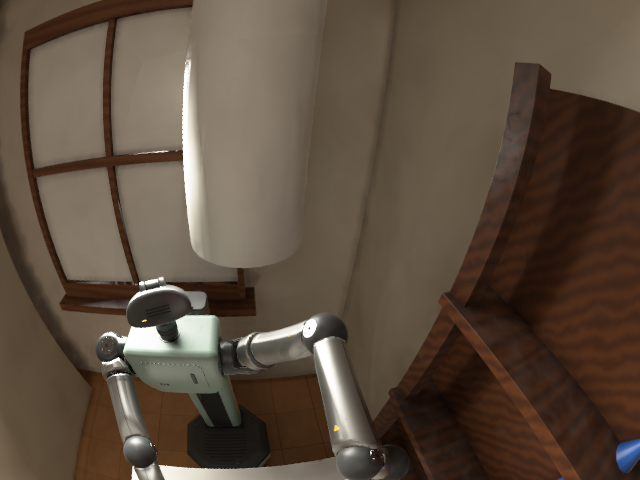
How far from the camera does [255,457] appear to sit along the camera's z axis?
1152 millimetres

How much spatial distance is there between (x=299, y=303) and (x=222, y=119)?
1201mm

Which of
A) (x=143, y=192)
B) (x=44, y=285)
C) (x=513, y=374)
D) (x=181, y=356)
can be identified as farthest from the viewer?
(x=44, y=285)

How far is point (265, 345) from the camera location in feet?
2.05

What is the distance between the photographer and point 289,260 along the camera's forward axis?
4.582 feet

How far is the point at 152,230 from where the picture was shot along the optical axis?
3.245 ft

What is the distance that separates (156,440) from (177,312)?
1623 millimetres

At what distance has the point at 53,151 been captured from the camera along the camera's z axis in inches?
26.39

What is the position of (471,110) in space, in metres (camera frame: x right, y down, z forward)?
(0.432, -0.369, 0.598)

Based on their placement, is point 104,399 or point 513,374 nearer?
point 513,374

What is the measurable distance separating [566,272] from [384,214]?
874mm

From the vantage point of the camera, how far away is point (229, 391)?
3.556ft

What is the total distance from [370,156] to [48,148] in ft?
5.05

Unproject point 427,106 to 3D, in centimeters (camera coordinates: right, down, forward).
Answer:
(37.9, -47.0, 78.9)

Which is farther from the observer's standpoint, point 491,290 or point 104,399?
point 104,399

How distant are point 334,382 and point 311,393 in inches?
68.37

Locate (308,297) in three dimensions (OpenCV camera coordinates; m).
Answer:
(-0.070, 0.348, 1.561)

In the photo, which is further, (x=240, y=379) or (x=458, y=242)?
(x=240, y=379)

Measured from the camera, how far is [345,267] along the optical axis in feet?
4.96

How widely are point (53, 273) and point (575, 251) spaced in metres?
2.24

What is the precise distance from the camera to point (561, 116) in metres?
0.28

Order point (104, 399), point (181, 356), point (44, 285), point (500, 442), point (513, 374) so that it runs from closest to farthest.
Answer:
1. point (513, 374)
2. point (500, 442)
3. point (181, 356)
4. point (44, 285)
5. point (104, 399)

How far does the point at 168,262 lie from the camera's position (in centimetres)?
108.2
